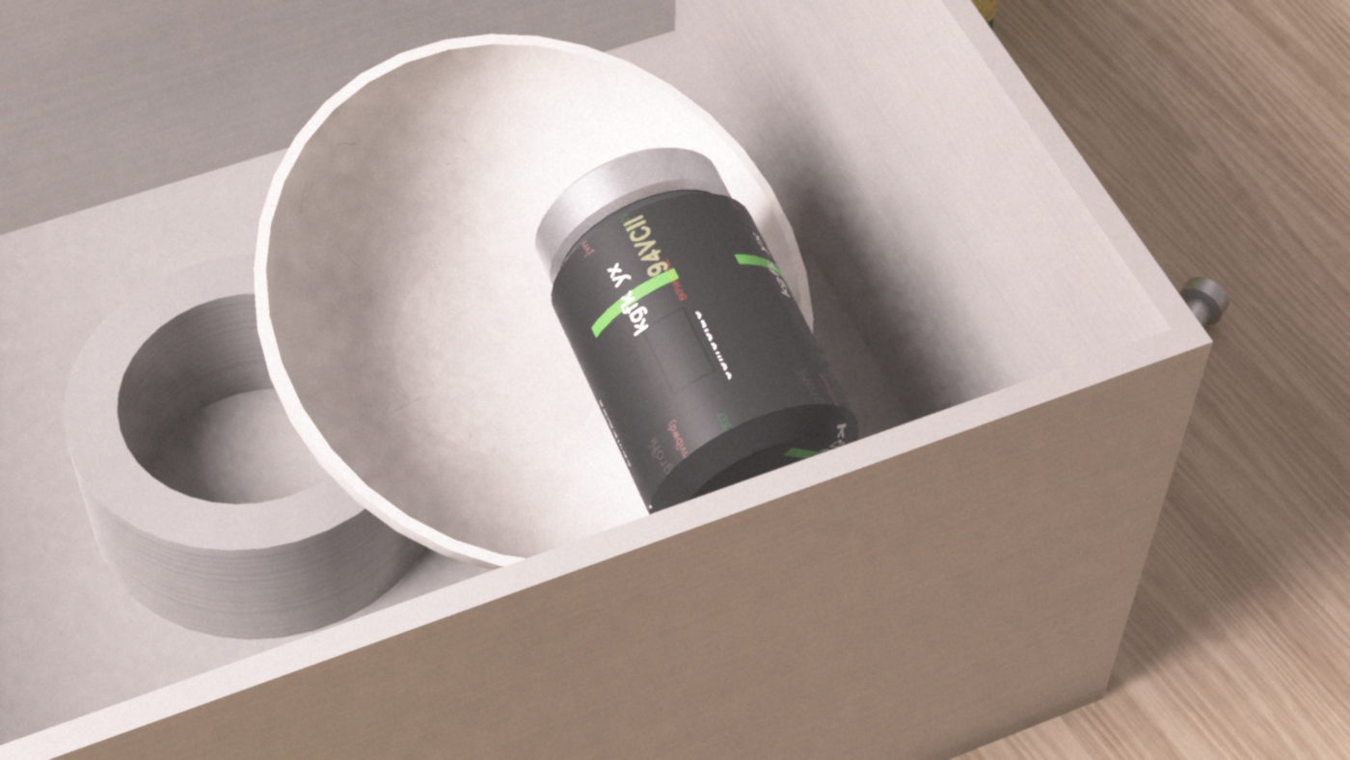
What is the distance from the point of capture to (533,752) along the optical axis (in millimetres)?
614

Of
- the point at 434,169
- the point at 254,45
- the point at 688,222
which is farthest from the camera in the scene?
the point at 254,45

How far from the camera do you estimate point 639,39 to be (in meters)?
0.89

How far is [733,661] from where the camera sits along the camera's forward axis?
62.1 cm

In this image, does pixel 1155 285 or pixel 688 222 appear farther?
pixel 688 222

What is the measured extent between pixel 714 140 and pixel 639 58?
15.6 centimetres

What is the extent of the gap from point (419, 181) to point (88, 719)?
0.811 ft

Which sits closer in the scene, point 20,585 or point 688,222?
point 688,222

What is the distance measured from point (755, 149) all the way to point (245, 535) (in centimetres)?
23.9

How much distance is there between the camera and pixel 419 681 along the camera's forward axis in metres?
0.57

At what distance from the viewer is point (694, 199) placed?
0.67 m

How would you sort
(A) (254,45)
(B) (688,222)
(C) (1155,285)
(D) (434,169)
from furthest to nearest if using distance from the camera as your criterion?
1. (A) (254,45)
2. (D) (434,169)
3. (B) (688,222)
4. (C) (1155,285)

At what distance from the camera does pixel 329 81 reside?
0.84 m

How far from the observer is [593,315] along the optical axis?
26.20 inches

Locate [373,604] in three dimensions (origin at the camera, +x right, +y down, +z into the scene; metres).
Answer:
(-0.089, 0.066, 0.746)

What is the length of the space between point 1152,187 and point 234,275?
31.0 centimetres

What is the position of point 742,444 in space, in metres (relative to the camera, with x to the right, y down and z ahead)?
(0.017, 0.016, 0.637)

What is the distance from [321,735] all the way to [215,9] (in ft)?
1.00

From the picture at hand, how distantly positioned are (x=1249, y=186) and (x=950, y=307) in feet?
0.58

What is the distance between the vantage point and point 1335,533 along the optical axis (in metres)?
0.77

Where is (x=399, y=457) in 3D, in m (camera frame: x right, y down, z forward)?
(-0.077, 0.022, 0.711)

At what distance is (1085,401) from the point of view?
0.59m

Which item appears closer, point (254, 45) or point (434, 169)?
point (434, 169)
